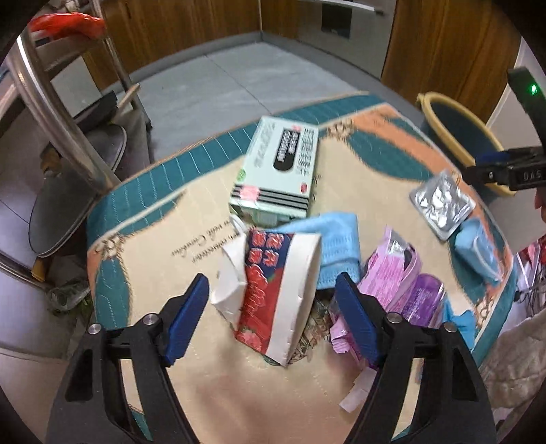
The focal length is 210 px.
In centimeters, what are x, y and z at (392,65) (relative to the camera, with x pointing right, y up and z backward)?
(43.1, 56.2, -48.2)

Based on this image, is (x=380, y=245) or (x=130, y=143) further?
(x=130, y=143)

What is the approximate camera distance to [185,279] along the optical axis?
17.2 centimetres

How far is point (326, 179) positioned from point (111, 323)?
0.899 feet

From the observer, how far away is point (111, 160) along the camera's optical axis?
264mm

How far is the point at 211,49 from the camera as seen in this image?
1.03 metres

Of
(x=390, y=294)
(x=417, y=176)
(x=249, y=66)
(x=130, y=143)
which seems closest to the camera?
(x=390, y=294)

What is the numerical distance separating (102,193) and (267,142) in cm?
22.6

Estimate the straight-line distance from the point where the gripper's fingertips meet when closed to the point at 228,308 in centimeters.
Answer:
3.6

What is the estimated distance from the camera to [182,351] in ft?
0.22

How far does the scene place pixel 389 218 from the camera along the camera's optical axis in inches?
7.51

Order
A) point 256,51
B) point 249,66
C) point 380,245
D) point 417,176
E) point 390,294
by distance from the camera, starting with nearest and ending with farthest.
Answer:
point 390,294 → point 380,245 → point 417,176 → point 249,66 → point 256,51

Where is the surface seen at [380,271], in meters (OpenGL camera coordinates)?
(0.077, -0.032, -0.130)

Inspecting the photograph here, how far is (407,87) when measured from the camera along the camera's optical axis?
0.49m

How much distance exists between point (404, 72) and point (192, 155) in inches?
28.94

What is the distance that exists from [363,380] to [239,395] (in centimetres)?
9.6

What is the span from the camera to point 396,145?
0.23m

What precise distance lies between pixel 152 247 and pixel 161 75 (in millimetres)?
1359

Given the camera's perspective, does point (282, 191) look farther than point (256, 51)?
No

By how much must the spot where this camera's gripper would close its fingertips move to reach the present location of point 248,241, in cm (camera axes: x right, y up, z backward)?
(-1.4, 2.4, -0.3)

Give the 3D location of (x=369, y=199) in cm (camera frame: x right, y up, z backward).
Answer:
(10.3, 2.6, -20.2)

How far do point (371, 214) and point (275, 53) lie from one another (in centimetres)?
128.1

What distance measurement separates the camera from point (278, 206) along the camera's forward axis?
181 mm

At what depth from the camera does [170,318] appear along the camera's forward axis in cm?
7.0

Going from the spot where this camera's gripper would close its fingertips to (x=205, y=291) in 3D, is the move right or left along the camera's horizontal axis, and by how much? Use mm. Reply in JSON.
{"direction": "left", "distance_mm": 34}

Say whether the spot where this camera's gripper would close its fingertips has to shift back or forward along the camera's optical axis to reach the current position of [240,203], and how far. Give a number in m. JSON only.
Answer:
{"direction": "forward", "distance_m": 0.053}

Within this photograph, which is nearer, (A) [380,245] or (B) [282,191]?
(A) [380,245]
